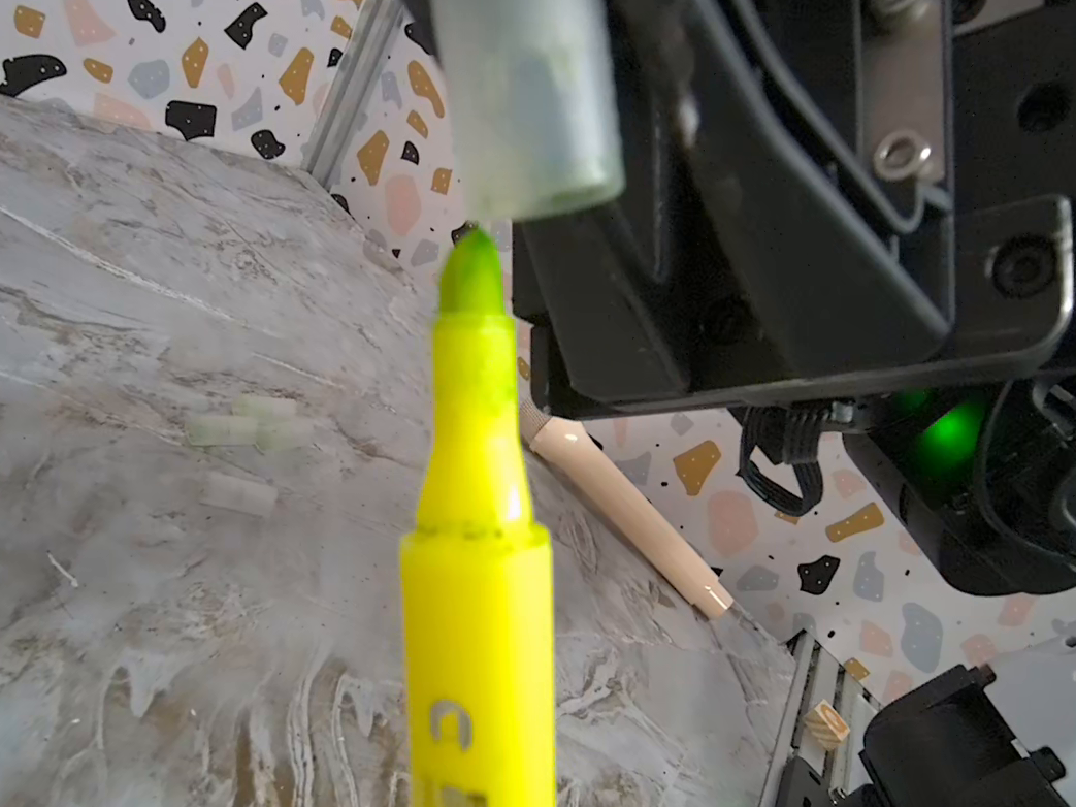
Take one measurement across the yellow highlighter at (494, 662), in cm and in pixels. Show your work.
True size ~ 1.3 cm
Endpoints: (407, 667), (552, 660)
Size in pixels = sqrt((552 - 407)**2 + (667 - 660)**2) = 145 px
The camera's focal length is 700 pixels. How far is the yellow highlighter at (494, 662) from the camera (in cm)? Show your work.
Depth = focal length * true size / size in pixels = 700 * 1.3 / 145 = 6.3 cm
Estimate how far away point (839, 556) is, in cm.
66.5
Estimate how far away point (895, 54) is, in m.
0.10
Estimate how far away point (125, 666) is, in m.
0.27
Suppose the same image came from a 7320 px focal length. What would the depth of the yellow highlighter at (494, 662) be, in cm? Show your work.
Depth = focal length * true size / size in pixels = 7320 * 1.3 / 145 = 65.6 cm
